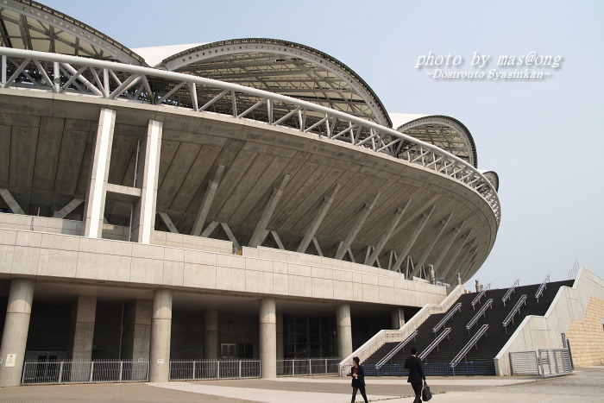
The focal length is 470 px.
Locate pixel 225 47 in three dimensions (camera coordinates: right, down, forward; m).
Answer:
(-4.47, -8.98, 27.75)

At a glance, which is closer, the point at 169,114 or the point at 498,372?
the point at 498,372

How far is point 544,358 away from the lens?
61.6 feet

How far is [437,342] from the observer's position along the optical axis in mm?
24297

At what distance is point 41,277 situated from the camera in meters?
18.9

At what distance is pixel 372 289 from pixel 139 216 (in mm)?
13740

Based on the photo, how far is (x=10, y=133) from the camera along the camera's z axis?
24.6 metres

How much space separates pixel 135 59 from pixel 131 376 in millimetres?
16926

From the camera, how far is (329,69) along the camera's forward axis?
31062mm

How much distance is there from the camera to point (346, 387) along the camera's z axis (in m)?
16.3

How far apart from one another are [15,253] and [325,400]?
13748mm

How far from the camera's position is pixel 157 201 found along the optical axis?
2927cm

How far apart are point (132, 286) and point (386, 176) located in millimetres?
18852

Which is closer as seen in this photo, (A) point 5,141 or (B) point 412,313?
(A) point 5,141

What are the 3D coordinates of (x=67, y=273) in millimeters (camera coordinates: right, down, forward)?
(-9368, 2864, 18969)

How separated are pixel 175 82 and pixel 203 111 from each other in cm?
572

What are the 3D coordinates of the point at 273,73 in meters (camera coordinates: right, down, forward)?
(-2.05, -9.06, 33.66)

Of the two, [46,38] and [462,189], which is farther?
[462,189]

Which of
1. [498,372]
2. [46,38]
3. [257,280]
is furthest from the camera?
[46,38]

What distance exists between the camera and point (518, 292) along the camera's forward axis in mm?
29531

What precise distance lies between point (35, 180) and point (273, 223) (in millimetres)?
14856

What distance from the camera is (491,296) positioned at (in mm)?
30266

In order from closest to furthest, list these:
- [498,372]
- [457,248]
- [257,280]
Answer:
1. [498,372]
2. [257,280]
3. [457,248]
